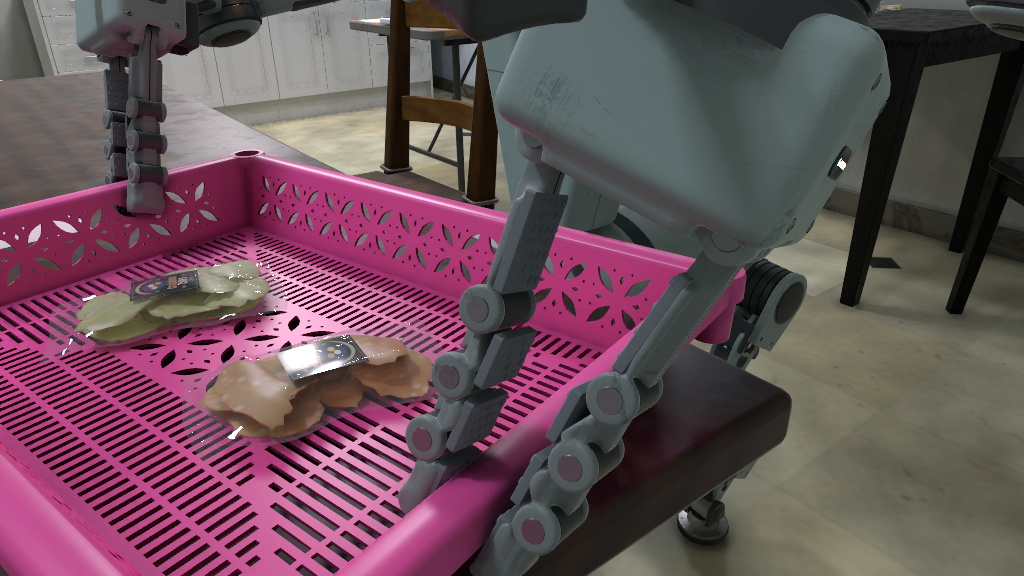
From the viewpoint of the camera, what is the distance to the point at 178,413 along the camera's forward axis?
34.7 centimetres

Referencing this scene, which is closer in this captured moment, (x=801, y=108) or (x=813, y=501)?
(x=801, y=108)

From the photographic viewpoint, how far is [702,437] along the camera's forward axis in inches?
13.10

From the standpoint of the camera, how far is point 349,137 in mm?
4199

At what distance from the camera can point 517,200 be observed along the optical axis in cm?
19.8

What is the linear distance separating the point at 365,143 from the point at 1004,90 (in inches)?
120.76

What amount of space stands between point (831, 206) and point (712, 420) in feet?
9.35

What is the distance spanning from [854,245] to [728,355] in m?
1.21

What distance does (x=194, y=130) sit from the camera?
95.7 centimetres

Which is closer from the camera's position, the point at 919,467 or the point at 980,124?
the point at 919,467

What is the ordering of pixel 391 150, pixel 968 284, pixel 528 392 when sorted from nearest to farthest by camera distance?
pixel 528 392, pixel 391 150, pixel 968 284

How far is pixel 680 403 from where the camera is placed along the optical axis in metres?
0.36

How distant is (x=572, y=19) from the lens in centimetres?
12.3

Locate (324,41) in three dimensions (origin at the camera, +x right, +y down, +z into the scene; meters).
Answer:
(-1.252, -1.646, 4.604)

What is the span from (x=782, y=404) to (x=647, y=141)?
0.25 metres

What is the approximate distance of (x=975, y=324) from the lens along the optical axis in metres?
1.99

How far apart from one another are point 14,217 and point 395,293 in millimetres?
260

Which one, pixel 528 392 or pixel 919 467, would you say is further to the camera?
pixel 919 467

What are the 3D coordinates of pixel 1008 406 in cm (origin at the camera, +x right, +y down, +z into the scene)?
(117.4, 28.0, 163.0)

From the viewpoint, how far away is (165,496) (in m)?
0.29

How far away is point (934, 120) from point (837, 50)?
2832 mm

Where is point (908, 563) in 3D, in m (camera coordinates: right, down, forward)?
(0.698, 0.485, 1.214)

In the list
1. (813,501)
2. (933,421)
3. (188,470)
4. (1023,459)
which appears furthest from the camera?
(933,421)
